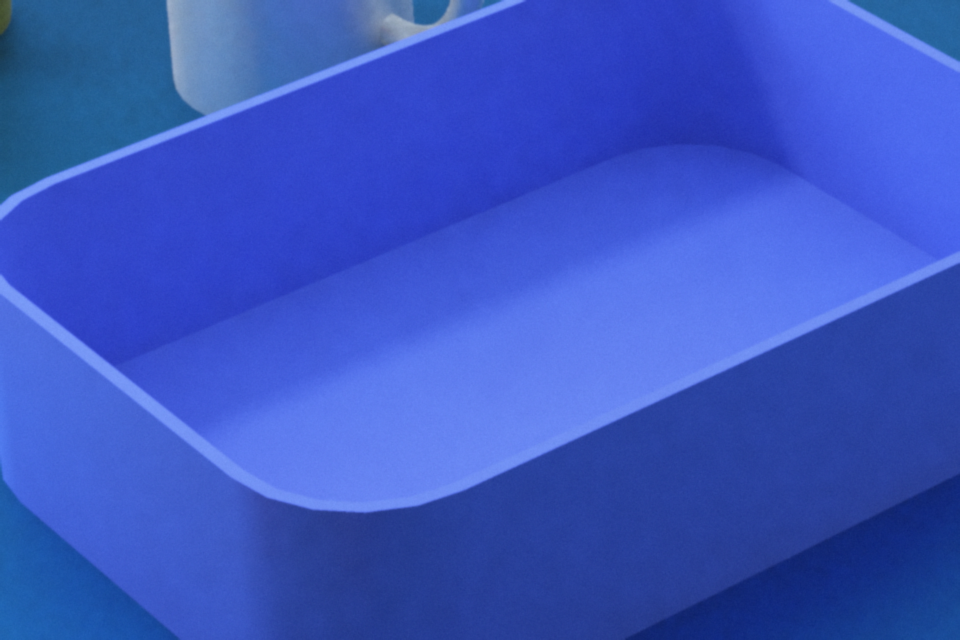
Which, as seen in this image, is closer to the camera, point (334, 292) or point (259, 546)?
point (259, 546)

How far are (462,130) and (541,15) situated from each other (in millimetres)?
41

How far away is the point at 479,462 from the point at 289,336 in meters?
0.085

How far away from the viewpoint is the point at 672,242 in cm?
118.3

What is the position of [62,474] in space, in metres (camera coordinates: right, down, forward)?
(-0.110, 0.041, 1.058)

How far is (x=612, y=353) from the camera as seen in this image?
113.4cm

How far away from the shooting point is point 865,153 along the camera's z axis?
1180 mm

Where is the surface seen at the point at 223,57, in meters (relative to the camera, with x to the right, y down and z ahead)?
(-0.079, -0.081, 1.244)

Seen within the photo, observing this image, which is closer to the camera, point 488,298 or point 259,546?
point 259,546

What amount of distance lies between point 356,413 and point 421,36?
118mm

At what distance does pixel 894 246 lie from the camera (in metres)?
1.177

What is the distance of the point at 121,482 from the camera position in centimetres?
102.9

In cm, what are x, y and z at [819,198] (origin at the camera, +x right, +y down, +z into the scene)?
(10.1, -3.6, 120.1)

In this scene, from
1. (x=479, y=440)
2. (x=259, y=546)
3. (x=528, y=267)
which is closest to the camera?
(x=259, y=546)

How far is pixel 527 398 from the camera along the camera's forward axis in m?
1.116

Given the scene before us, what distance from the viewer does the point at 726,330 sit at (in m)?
1.142

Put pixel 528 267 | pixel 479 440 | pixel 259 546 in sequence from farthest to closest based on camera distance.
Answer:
pixel 528 267
pixel 479 440
pixel 259 546

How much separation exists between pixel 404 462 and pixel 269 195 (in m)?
0.100

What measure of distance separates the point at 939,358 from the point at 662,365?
9.9 cm

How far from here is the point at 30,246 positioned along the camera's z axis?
109.8 centimetres

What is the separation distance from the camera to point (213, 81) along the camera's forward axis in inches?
49.29

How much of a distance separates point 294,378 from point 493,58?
4.67 inches

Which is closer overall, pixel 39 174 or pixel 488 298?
pixel 488 298
